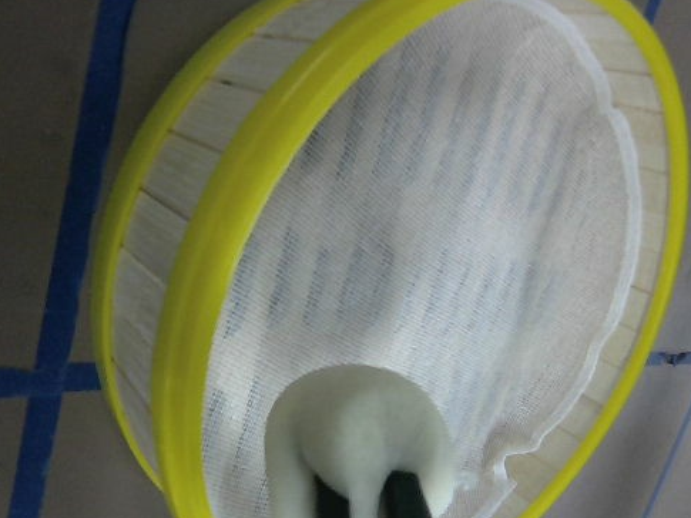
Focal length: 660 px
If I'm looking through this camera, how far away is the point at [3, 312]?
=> 18.1 cm
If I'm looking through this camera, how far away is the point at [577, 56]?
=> 23.4 cm
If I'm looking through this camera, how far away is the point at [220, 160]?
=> 15.1 cm
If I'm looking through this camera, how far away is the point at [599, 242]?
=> 28.2 cm
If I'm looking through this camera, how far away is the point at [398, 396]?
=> 16.7 cm
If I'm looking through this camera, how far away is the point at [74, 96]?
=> 17.5 cm
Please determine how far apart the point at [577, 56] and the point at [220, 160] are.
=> 14.5 cm
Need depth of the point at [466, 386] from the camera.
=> 27.7 cm
